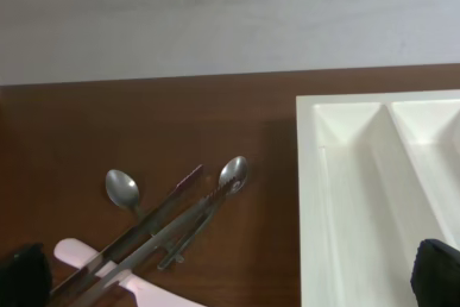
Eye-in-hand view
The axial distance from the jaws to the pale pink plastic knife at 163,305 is 118 mm.
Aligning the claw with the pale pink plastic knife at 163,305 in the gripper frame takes 50 mm to the left and 162 mm down.
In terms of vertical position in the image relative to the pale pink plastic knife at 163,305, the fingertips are further up.
